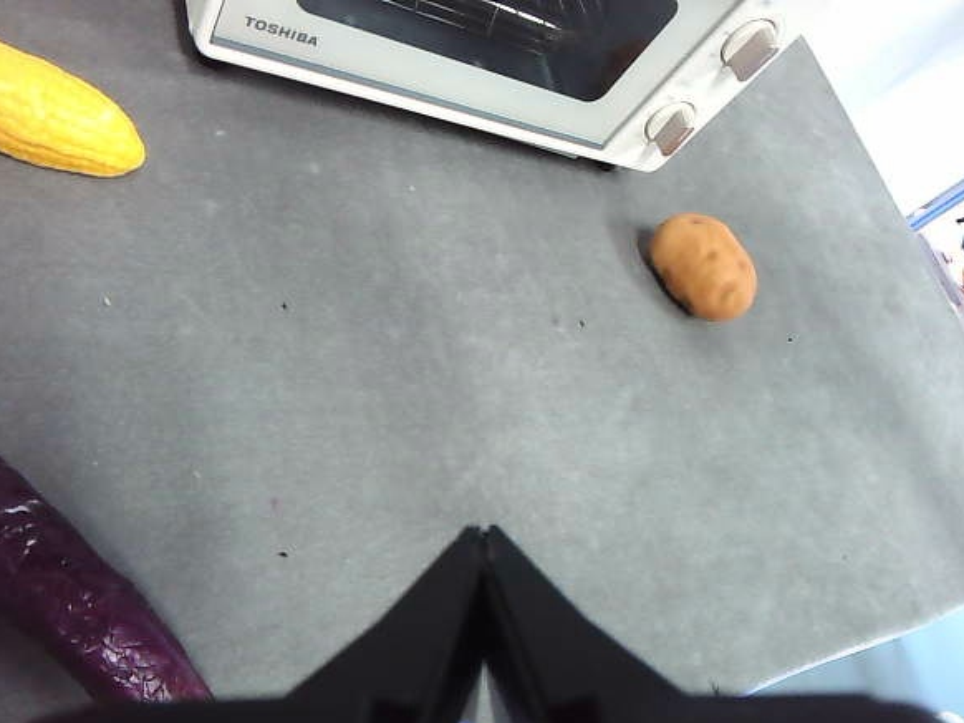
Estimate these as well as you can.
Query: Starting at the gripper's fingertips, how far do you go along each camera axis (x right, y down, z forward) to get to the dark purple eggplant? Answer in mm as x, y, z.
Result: (-158, 18, 128)
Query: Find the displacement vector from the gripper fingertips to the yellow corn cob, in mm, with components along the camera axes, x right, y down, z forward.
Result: (-209, -162, 207)
